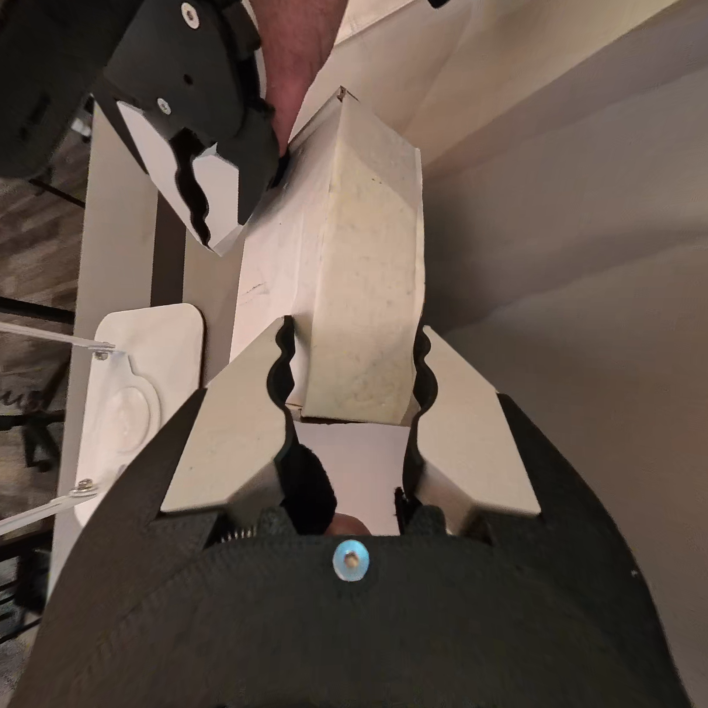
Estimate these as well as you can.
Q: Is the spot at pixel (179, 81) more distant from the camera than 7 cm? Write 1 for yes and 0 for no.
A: 1
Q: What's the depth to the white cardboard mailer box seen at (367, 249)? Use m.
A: 0.133
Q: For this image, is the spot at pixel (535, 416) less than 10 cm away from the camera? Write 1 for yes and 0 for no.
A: 0
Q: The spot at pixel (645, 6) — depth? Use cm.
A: 17.4
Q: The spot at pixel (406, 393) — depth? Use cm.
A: 13.5
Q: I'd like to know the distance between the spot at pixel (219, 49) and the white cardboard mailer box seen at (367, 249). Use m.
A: 0.084
